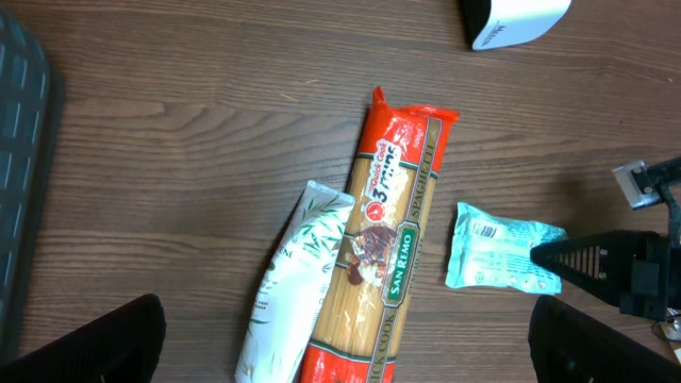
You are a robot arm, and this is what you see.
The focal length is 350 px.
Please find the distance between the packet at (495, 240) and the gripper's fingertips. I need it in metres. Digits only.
0.307
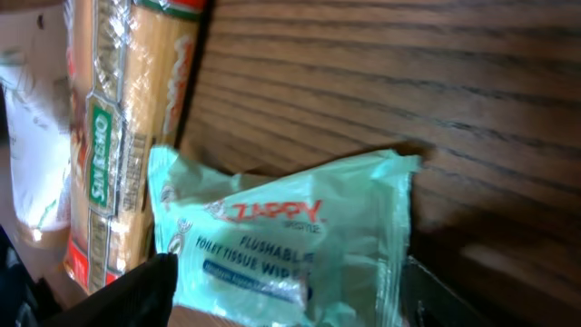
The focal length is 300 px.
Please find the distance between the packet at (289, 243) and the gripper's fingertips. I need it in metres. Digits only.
0.013
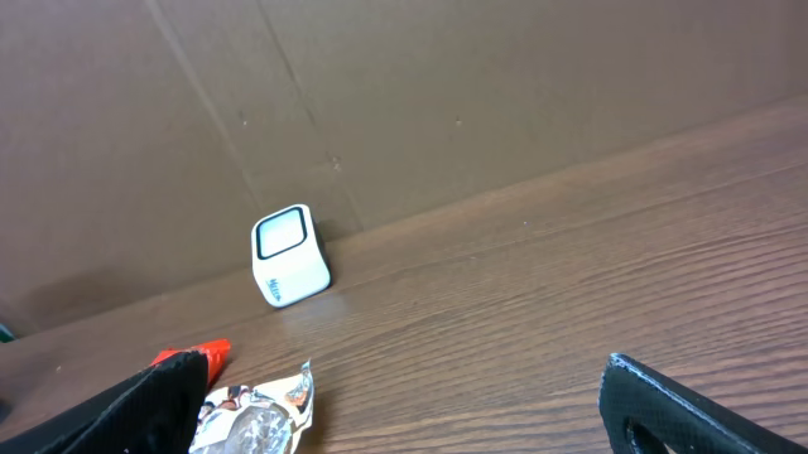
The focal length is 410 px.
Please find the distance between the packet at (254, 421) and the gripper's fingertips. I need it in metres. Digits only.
0.281
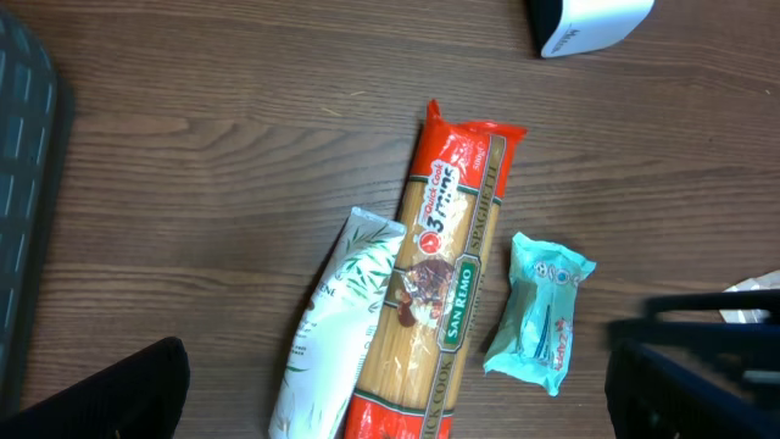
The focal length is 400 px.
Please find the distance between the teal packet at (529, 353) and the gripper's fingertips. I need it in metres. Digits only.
0.251
